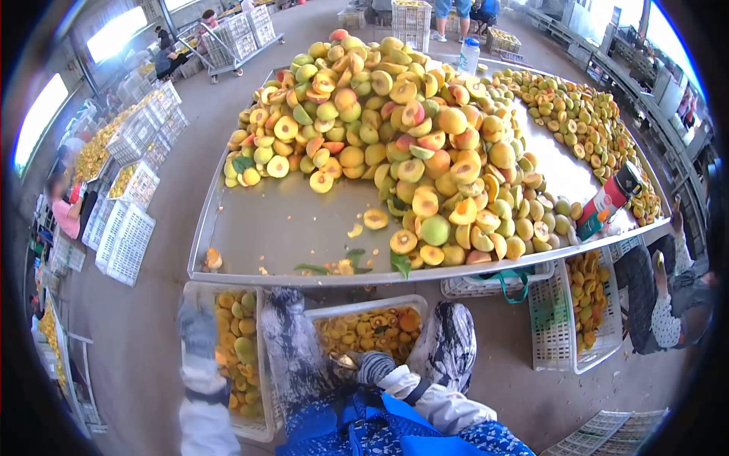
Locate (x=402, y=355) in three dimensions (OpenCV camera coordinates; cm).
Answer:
(10.2, 40.1, 59.6)

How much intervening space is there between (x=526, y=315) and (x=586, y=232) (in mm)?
470

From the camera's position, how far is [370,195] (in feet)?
2.07

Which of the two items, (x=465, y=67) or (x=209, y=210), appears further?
(x=465, y=67)

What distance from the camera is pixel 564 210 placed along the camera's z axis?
1.764 ft

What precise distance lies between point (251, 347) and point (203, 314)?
0.38 metres

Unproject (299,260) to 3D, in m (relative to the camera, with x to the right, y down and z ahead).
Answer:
(-0.165, 0.100, 0.542)

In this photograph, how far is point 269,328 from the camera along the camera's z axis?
46.3 centimetres

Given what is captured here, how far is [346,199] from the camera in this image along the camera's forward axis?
0.62 meters

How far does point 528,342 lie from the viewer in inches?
28.04

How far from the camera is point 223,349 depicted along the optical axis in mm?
589

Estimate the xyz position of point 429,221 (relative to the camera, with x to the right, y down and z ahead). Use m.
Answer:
(0.132, 0.006, 0.490)

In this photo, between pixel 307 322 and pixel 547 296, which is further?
pixel 547 296

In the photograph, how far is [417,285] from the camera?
35.31 inches

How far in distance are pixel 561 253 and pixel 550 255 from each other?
45mm

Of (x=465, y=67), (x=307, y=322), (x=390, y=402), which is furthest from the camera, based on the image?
(x=465, y=67)

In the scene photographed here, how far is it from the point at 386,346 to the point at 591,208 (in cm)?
76.1

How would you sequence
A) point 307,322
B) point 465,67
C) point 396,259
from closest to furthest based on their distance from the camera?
1. point 396,259
2. point 307,322
3. point 465,67

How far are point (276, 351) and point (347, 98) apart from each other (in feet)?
2.08

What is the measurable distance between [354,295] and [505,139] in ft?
2.50

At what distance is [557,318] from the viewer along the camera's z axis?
1.933 ft

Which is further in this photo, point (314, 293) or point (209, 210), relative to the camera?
point (314, 293)

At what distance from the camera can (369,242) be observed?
0.56m
